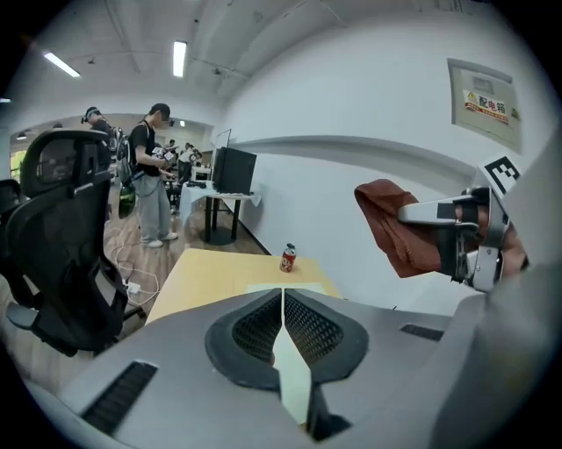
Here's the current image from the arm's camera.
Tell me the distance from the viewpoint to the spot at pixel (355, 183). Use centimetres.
89.9
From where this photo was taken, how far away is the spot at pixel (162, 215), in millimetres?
1256
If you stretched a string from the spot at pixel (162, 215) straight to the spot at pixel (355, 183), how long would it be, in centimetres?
199.7
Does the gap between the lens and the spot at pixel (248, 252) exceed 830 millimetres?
yes
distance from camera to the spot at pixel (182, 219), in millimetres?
1400
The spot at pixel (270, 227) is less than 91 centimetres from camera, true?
no
